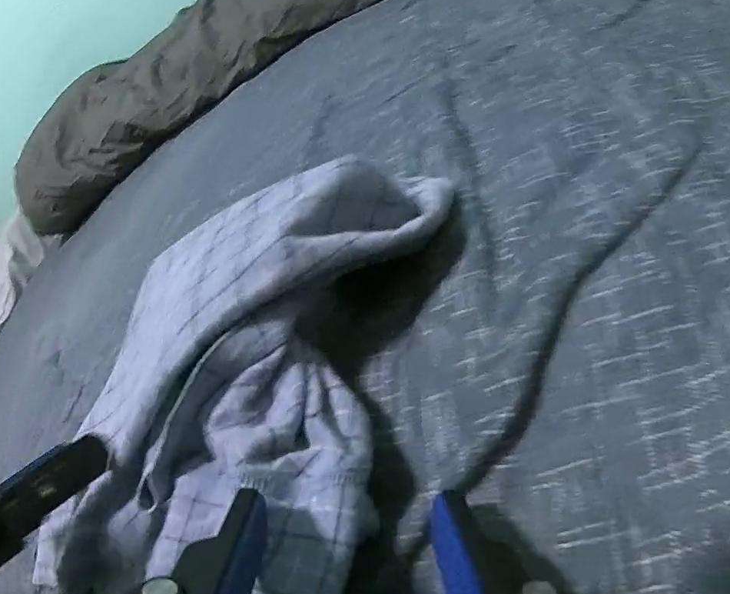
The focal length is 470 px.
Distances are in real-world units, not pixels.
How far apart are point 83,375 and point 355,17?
0.625m

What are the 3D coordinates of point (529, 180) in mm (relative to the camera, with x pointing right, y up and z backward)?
(71, 53, -194)

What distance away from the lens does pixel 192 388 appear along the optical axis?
0.499 ft

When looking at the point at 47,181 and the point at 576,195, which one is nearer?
the point at 576,195

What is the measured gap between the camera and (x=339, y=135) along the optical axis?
34.9 centimetres

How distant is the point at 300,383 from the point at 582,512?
96 mm

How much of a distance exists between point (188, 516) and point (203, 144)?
22.67 inches

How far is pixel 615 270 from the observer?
14.3 cm

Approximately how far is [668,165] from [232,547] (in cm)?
19.6

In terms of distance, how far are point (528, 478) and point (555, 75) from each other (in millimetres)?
230

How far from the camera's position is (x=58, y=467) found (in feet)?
0.478

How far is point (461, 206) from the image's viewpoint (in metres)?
0.207

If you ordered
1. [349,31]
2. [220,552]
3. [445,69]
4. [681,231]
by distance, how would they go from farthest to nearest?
[349,31] > [445,69] > [681,231] > [220,552]

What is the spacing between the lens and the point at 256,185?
1.231ft

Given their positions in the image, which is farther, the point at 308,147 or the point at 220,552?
the point at 308,147

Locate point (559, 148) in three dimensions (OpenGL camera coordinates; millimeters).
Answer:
(88, 71, -198)

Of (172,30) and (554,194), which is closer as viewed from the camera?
(554,194)

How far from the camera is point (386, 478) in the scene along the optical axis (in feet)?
0.466

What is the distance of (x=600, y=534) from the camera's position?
0.101m

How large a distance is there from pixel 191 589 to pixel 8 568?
1.163 feet

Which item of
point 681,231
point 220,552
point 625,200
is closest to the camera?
point 220,552

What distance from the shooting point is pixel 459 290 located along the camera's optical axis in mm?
175

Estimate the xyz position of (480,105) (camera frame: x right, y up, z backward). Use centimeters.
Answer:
(6.9, 11.7, -26.4)
